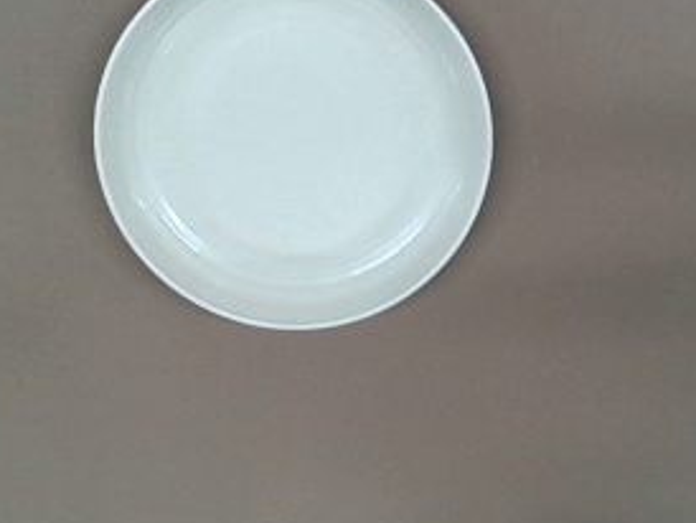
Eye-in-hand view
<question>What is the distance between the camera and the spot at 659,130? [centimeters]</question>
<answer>The z-distance from the camera to the spot at 659,130 is 51.1 centimeters.</answer>
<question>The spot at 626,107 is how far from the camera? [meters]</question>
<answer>The distance between the lens and the spot at 626,107 is 0.507 meters.</answer>
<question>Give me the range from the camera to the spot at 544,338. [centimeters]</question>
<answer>The camera sees the spot at 544,338 at a depth of 55.3 centimeters.</answer>
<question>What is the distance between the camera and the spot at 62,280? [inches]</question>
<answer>The spot at 62,280 appears at a camera distance of 21.3 inches.</answer>
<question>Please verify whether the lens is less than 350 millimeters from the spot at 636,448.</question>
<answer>No</answer>
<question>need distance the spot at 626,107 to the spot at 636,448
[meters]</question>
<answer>Measured point to point, the spot at 626,107 and the spot at 636,448 are 0.204 meters apart.</answer>
